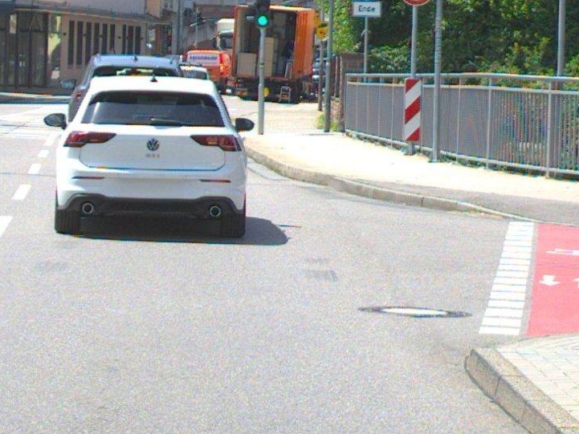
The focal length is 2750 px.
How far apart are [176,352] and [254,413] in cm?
283

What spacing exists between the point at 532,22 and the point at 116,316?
43673mm

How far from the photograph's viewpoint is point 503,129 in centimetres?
3780

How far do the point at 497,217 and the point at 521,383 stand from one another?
15.7 m

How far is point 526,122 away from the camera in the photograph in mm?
36782

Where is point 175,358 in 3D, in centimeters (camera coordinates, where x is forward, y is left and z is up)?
(1488, 61, -76)

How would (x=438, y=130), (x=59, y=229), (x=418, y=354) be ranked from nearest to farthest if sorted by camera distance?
(x=418, y=354) → (x=59, y=229) → (x=438, y=130)

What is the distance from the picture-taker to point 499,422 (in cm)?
1260

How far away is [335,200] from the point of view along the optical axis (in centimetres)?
3117

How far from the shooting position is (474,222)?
92.3 feet

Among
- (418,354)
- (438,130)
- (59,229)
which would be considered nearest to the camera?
(418,354)

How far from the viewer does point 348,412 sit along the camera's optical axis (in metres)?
12.7

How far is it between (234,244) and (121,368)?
10.1 m

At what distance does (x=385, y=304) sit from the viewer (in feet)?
63.4

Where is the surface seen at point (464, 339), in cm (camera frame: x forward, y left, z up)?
(1689, -107, -75)

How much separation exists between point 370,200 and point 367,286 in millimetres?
10818

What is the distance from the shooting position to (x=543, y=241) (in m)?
26.1

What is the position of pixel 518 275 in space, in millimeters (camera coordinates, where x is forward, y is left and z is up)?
(22262, -1851, -472)

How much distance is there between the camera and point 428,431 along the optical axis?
39.8 ft

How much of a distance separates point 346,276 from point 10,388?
8293 mm

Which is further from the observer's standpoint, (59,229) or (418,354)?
(59,229)

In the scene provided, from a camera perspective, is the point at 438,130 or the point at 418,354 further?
the point at 438,130
